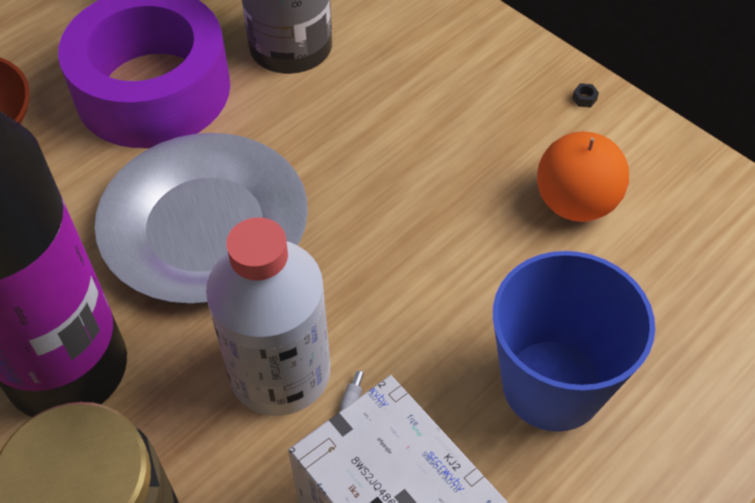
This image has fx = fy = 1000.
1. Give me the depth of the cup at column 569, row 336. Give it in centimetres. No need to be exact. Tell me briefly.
The cup at column 569, row 336 is at a depth of 61 centimeters.
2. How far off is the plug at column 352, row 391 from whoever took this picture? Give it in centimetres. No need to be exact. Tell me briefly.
Along the camera's viewing axis, the plug at column 352, row 391 is 59 centimeters out.
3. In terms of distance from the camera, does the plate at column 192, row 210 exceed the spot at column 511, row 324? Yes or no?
yes
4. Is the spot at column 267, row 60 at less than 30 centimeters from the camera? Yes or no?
no
